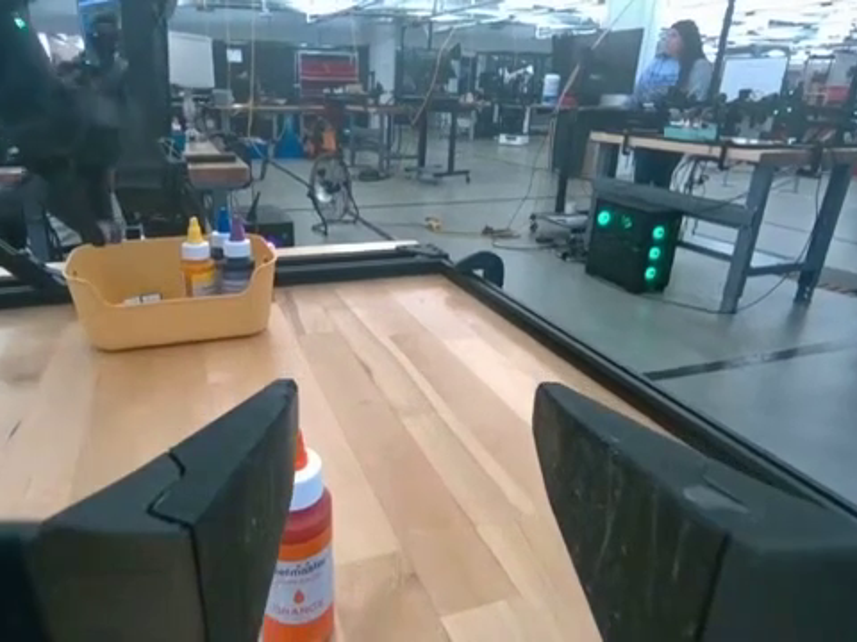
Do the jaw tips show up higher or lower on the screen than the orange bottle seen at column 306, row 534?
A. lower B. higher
B
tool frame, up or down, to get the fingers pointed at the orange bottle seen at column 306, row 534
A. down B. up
A
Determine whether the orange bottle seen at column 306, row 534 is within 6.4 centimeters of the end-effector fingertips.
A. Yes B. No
B
